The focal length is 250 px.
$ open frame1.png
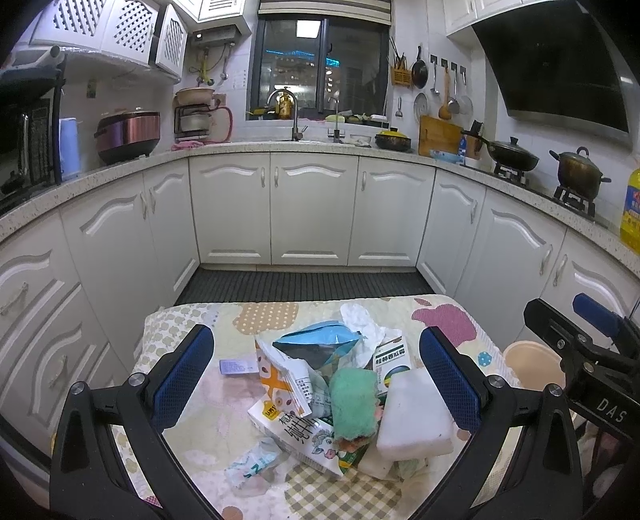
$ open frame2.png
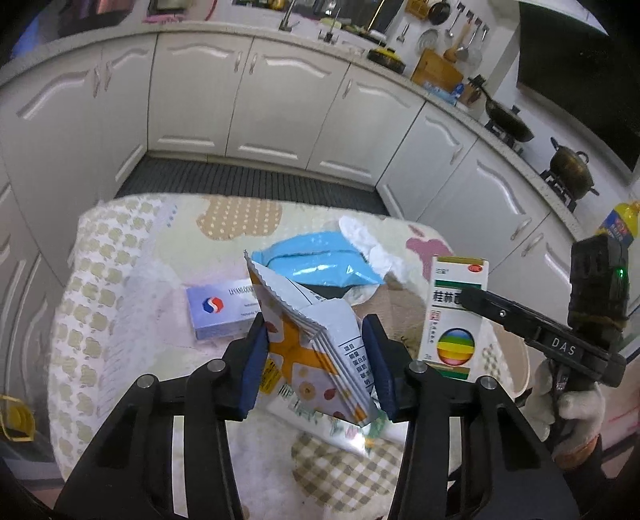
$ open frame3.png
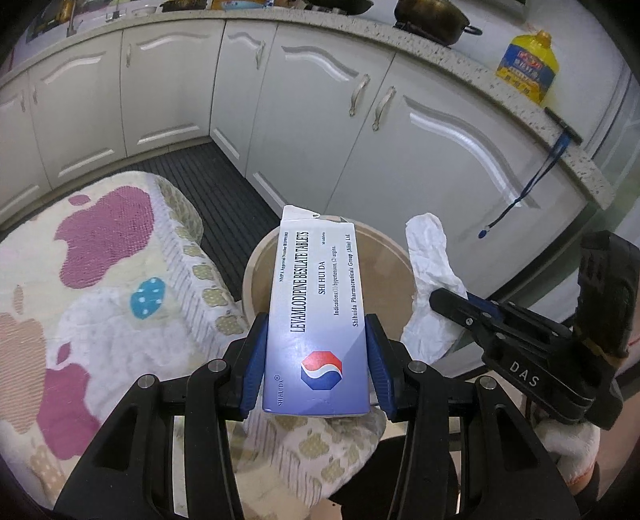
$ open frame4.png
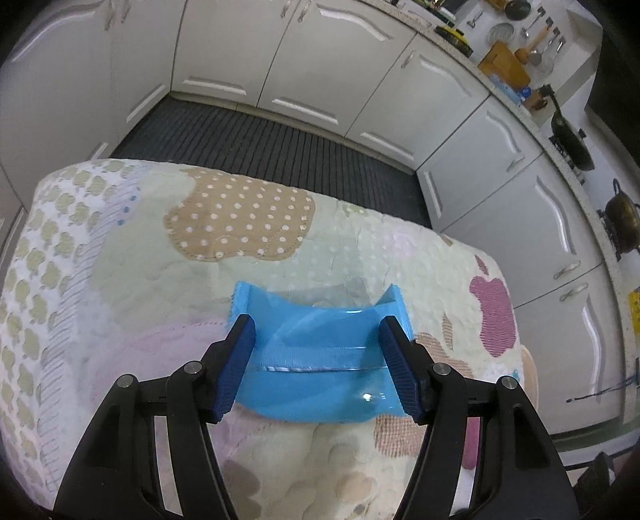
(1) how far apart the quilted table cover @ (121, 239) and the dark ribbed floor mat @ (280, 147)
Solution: 96.4cm.
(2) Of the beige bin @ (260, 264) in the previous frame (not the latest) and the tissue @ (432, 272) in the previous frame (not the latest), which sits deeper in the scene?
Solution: The beige bin.
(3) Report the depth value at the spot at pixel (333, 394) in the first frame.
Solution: 21.8cm.
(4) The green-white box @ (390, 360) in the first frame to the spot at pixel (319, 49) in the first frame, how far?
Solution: 207.7cm.
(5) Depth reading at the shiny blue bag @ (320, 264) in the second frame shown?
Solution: 21.9cm.
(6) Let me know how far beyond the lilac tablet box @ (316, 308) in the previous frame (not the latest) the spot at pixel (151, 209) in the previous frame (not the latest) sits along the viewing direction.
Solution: 8.9cm.
